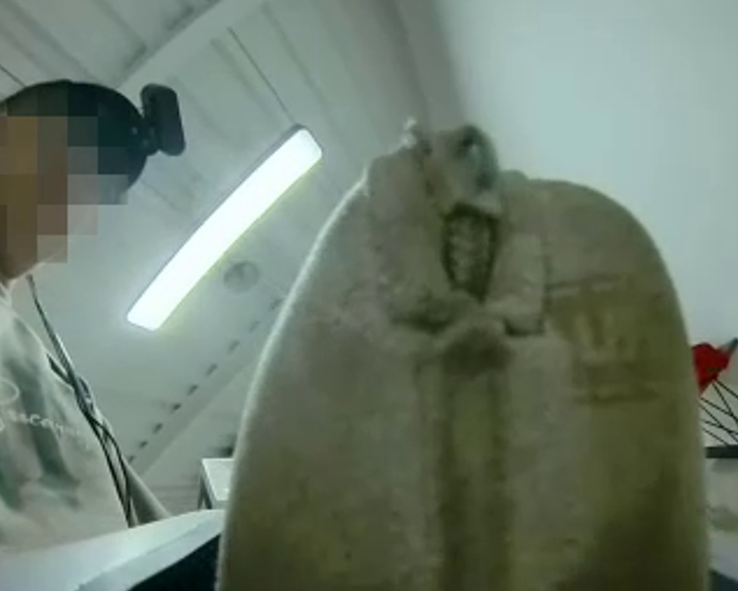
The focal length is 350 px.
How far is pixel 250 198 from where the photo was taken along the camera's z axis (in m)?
1.49

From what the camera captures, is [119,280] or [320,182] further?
[320,182]

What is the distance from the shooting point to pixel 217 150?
1.63 metres

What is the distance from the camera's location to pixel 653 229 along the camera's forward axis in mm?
1141

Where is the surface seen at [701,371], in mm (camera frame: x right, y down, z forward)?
(1363, 273, 1060)

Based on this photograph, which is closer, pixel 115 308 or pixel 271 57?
pixel 271 57

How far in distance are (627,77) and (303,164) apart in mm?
1262

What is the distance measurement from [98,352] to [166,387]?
0.65 meters

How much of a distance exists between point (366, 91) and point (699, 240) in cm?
176.9

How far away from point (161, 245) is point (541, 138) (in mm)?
1923

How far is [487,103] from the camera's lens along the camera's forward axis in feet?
4.96

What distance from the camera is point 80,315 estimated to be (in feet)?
5.38

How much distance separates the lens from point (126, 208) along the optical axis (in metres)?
1.51

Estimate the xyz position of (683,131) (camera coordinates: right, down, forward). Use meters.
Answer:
(0.913, -0.522, 0.780)

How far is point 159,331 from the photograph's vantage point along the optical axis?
206.3cm

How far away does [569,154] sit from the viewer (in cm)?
130.3

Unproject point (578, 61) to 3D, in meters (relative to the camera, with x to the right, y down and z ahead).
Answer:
(0.665, -0.791, 0.946)

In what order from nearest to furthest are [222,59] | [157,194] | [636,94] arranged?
[636,94] < [222,59] < [157,194]

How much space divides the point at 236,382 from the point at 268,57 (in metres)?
2.21

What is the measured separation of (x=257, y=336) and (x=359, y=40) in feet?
6.77

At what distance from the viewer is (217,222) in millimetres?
1465

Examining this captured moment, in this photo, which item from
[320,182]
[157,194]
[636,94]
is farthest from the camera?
[320,182]

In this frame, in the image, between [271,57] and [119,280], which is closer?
[271,57]
